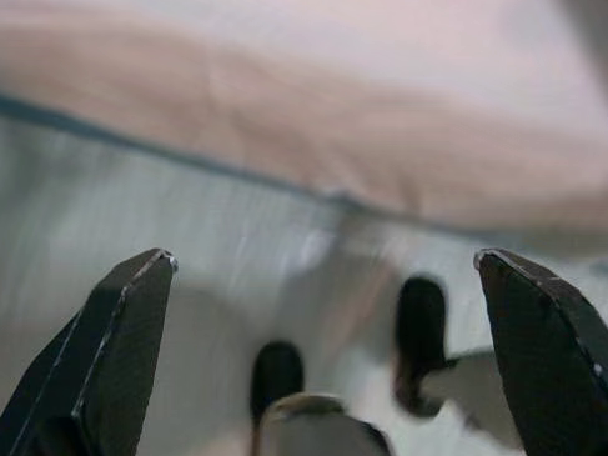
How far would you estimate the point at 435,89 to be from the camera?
275 millimetres

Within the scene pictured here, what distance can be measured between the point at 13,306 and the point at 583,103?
0.648m

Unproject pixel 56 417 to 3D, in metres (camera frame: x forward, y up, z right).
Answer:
(0.067, -0.025, -0.032)

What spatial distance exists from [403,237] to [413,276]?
0.173 feet

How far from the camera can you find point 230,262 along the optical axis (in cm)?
65.7

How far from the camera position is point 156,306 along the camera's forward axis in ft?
0.333

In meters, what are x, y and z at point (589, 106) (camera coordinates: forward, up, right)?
(0.265, 0.063, 0.147)

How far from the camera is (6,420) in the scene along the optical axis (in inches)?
2.65

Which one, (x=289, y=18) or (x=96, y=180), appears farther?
(x=96, y=180)

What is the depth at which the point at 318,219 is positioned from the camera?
667 millimetres

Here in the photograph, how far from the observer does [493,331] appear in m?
0.107

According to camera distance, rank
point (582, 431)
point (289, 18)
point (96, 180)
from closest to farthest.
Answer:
point (582, 431) → point (289, 18) → point (96, 180)

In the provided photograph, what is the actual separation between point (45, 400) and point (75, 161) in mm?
633

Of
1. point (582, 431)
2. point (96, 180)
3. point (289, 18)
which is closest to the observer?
point (582, 431)

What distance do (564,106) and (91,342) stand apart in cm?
26.7

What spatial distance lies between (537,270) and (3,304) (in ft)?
2.252

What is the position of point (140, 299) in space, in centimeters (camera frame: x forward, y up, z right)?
(9.1, -1.3, -2.9)

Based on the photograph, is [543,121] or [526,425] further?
[543,121]

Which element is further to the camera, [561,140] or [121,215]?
[121,215]

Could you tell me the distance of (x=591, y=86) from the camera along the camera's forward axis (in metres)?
0.259

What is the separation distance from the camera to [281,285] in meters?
0.664

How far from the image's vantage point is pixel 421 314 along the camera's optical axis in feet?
2.132
